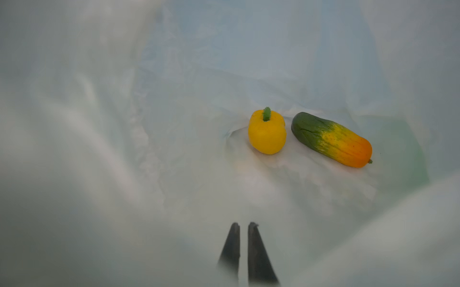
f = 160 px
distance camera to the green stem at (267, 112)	26.9 centimetres.
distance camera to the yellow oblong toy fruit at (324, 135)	25.5 centimetres.
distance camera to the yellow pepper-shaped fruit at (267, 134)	26.0 centimetres.
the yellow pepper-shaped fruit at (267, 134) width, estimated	6.1 centimetres.
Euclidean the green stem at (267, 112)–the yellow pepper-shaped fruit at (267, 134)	3.6 centimetres.
